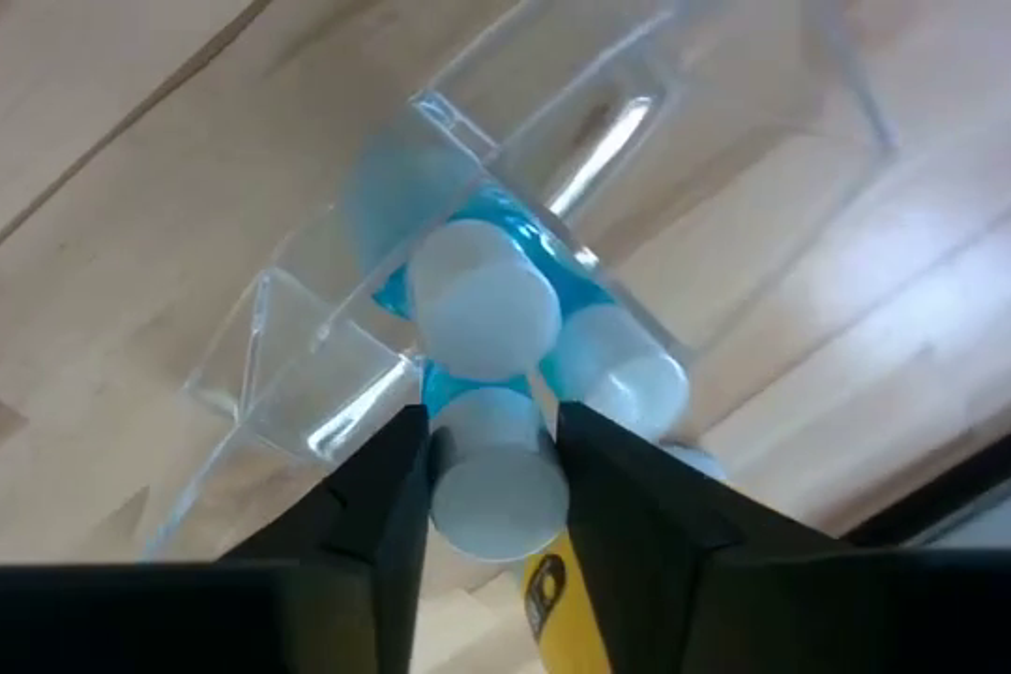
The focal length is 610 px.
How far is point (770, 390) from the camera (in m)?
0.260
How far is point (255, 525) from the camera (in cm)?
23.8
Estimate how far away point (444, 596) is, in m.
0.282
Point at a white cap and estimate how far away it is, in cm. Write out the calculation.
Position in the image: (483, 298)
Edges: (423, 239), (530, 369)
Size in pixels = √((530 - 423)² + (369 - 239)²) = 168 px
Actual size ≈ 3.0 cm
Depth = focal length × actual size / size in pixels = 610 × 3.0 / 168 = 10.9 cm
